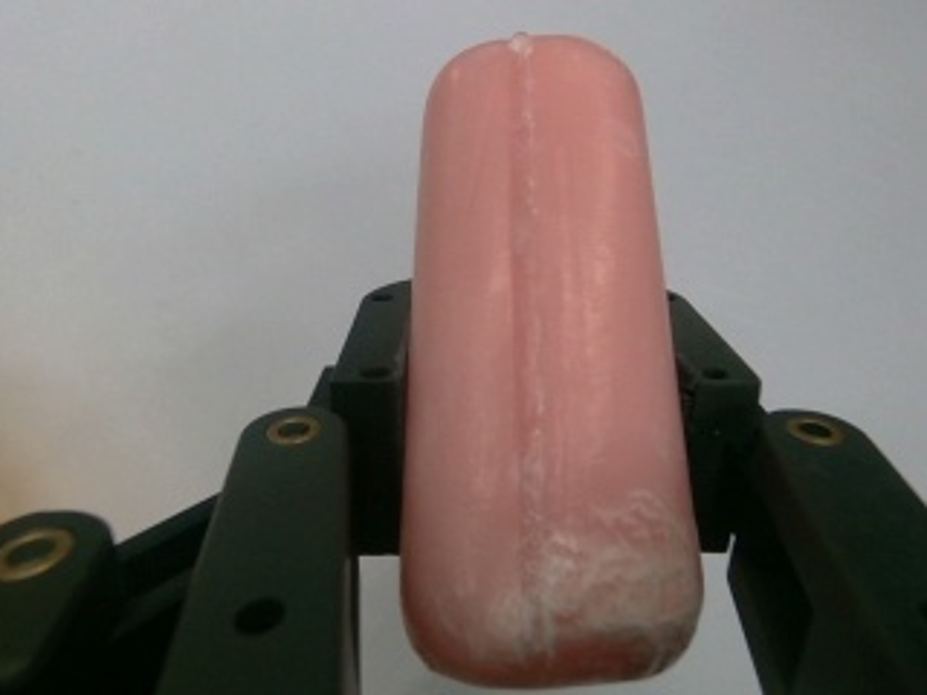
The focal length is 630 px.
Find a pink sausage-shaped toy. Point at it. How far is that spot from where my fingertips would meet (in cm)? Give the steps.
Where the fingertips would meet: at (506, 320), depth ≈ 10.8 cm
Pink sausage-shaped toy: at (551, 583), depth ≈ 6.7 cm
Forward = object depth − fingertip depth = 6.7 − 10.8 = -4.1 cm
Right of the fingertips ≈ 0.3 cm
Down from the fingertips ≈ 3.0 cm
Straight-line distance = √(forward² + right² + down²) = √((-4.1)² + 0.3² + 3.0²) = 5.1 cm
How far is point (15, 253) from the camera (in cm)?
20.7
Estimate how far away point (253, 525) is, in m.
0.060
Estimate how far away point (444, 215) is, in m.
0.087
